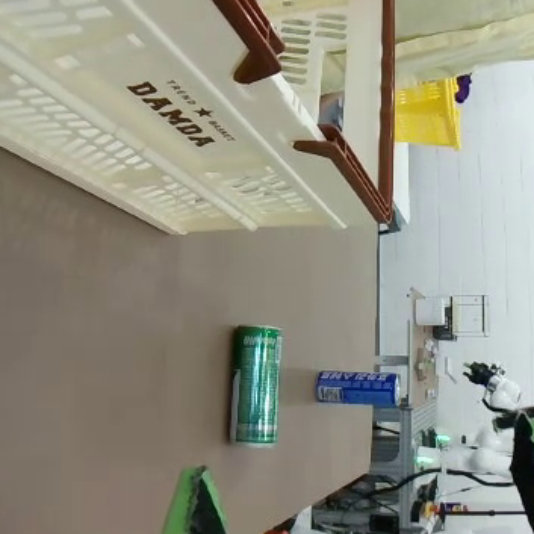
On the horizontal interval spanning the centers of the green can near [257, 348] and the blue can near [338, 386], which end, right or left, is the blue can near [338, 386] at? right
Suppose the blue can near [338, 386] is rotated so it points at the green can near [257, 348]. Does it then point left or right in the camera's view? left
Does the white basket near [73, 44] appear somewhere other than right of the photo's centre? yes
